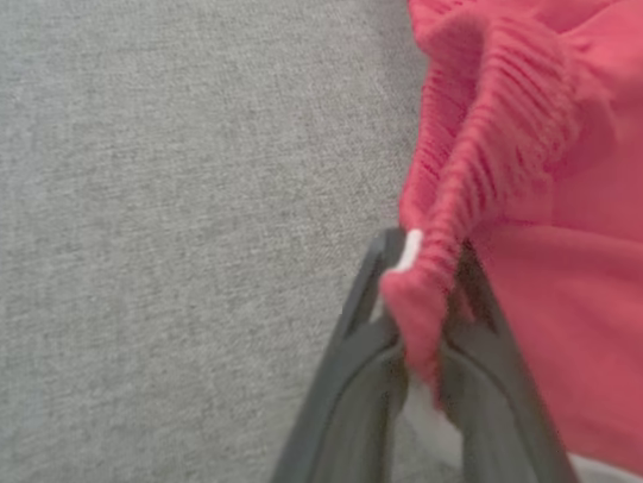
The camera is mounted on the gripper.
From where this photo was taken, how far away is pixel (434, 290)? 8.4 centimeters
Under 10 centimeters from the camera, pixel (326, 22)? no
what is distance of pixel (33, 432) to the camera 12.0 centimeters
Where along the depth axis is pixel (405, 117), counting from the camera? 16.4 centimeters
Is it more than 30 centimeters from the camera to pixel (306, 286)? no
